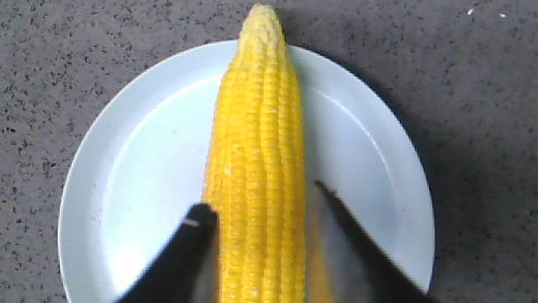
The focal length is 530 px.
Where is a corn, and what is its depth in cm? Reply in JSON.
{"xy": [255, 168], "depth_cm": 23.2}
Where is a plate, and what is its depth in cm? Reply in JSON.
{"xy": [134, 181], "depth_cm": 28.6}
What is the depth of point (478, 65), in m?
0.272
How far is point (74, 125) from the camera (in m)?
0.302
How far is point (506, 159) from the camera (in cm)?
26.1
